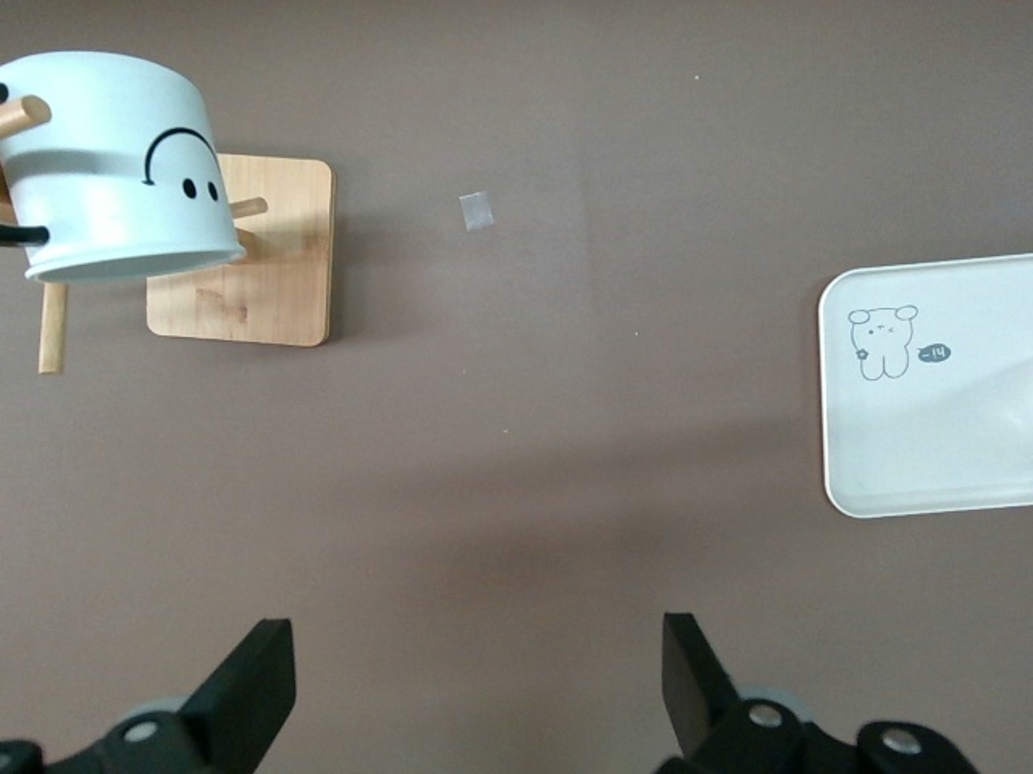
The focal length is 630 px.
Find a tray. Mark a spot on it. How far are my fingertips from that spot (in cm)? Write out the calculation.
Where the fingertips would meet: at (482, 630), depth ≈ 16.4 cm
Tray: at (927, 342), depth ≈ 54.1 cm
Forward = object depth − fingertip depth = 54.1 − 16.4 = 37.7 cm
Right of the fingertips ≈ 36.4 cm
Down from the fingertips ≈ -10.7 cm
Distance = √(forward² + right² + down²) = √(37.7² + 36.4² + (-10.7)²) = 53.5 cm
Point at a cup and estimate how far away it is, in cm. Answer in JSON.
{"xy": [117, 186], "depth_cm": 26.8}
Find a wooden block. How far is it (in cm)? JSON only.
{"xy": [270, 297], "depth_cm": 54.3}
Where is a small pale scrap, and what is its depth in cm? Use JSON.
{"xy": [475, 205], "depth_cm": 54.1}
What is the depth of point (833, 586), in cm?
56.7
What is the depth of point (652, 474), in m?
0.561
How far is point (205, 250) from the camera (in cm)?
29.7
